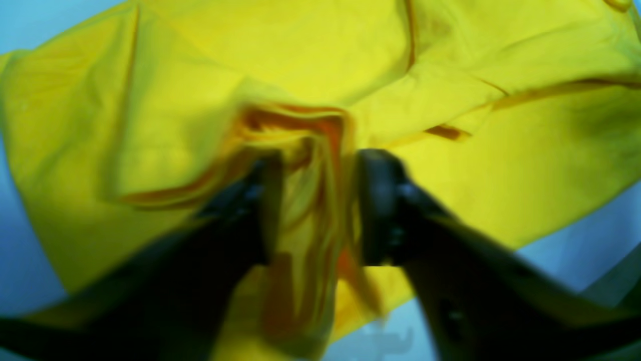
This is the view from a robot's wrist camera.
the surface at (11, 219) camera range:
13 centimetres
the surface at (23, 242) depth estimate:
13 centimetres
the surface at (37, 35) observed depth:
14 centimetres
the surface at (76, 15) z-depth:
14 centimetres
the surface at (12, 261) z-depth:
14 centimetres
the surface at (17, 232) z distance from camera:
13 centimetres
